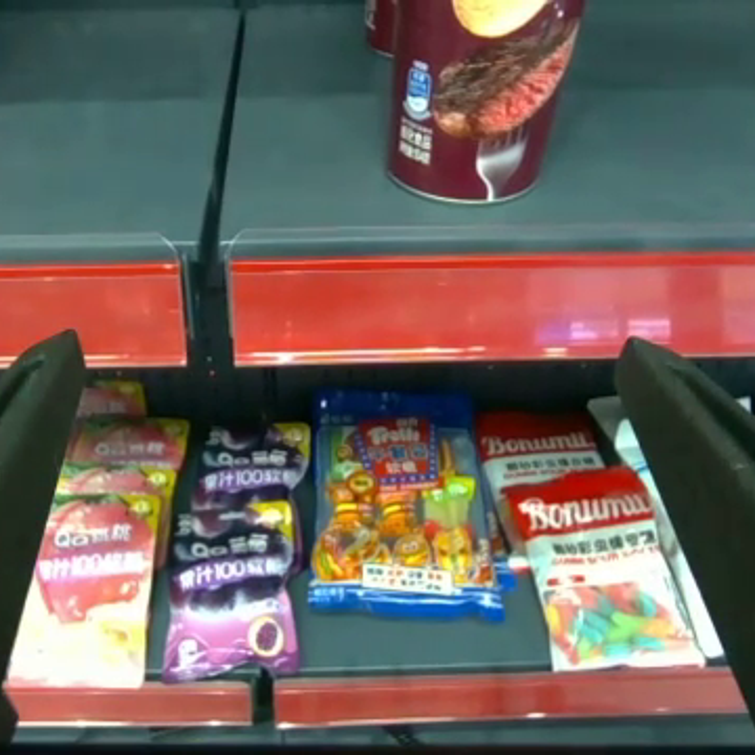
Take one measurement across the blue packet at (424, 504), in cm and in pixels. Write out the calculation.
Real span ≈ 15.6 cm
Opposite edges: (320, 501), (488, 507)
Span in the image = √((488 - 320)² + (507 - 501)²) = 168 px
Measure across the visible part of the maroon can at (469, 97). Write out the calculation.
Real span ≈ 6.1 cm
Opposite edges: (392, 93), (553, 103)
Span in the image = √((553 - 392)² + (103 - 93)²) = 161 px
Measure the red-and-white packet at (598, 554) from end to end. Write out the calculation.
Real span ≈ 16.9 cm
Opposite edges: (576, 473), (629, 665)
Span in the image = √((629 - 576)² + (665 - 473)²) = 199 px
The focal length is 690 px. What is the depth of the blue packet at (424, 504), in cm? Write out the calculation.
Distance from the camera = focal length · real span / span in the image = 690 · 15.6 / 168 = 64.1 cm
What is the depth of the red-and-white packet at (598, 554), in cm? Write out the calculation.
Distance from the camera = focal length · real span / span in the image = 690 · 16.9 / 199 = 58.6 cm
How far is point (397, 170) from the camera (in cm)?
28.9
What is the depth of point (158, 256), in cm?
25.9
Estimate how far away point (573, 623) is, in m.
0.577
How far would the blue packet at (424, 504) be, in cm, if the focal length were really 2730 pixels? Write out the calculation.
Distance from the camera = focal length · real span / span in the image = 2730 · 15.6 / 168 = 253.5 cm
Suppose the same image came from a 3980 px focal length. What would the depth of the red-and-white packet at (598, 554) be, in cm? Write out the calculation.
Distance from the camera = focal length · real span / span in the image = 3980 · 16.9 / 199 = 338.0 cm
